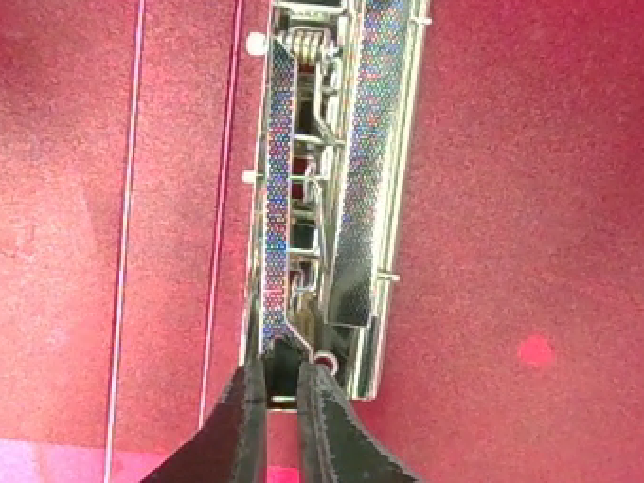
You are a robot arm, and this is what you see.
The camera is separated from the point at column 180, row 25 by 156 mm.
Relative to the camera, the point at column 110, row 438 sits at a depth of 166 mm.
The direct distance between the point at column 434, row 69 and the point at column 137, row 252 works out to 68 mm.
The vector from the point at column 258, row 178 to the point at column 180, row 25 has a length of 32 mm.
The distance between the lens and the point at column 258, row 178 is 155 mm.
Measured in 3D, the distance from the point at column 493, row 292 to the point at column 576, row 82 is 44 mm.
